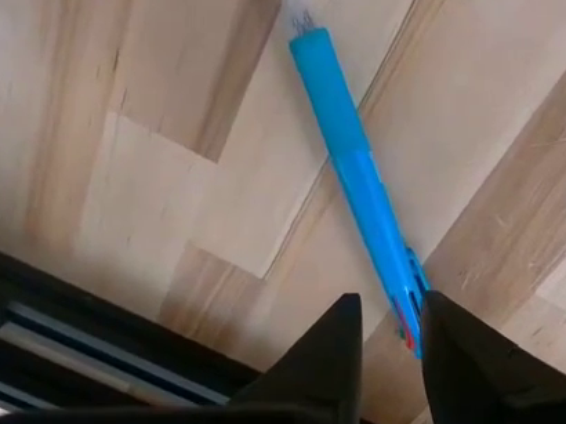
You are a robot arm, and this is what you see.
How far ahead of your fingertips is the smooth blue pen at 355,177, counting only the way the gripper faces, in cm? 5.3
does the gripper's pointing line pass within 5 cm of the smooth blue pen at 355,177 Yes
